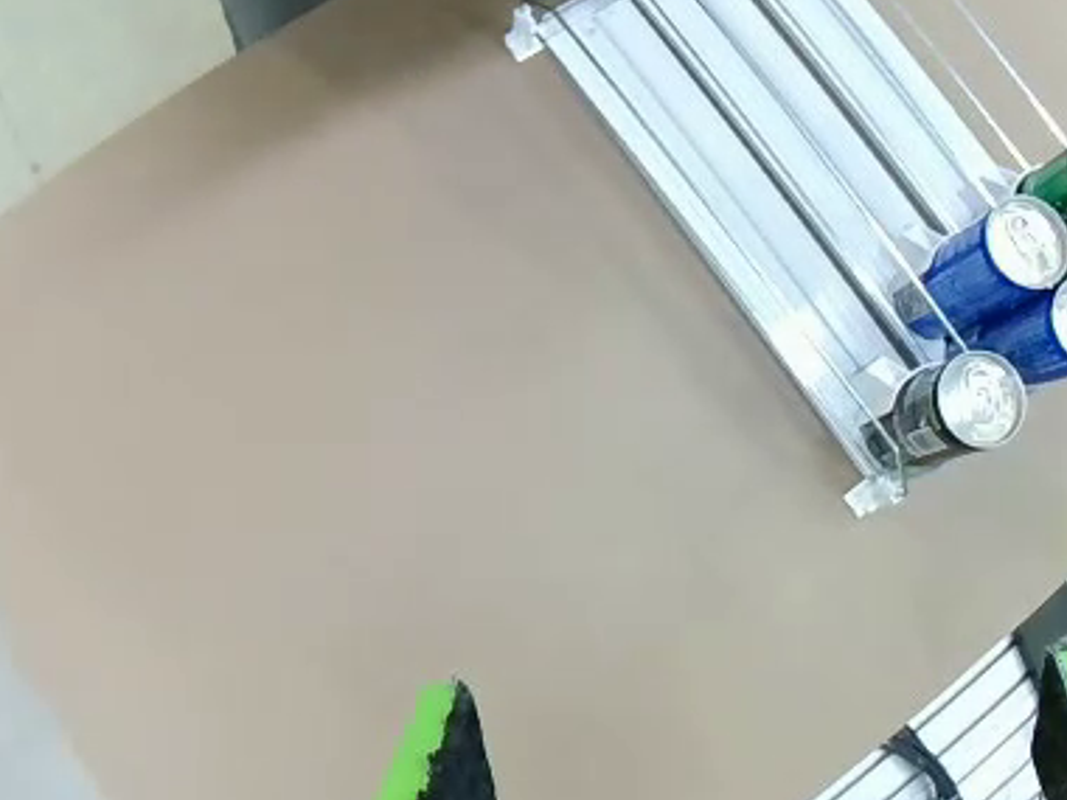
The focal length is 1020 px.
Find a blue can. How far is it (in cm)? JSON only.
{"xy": [1012, 256], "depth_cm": 51.4}
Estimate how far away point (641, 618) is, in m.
0.592
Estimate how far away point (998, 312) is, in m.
0.549
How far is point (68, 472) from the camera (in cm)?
53.6
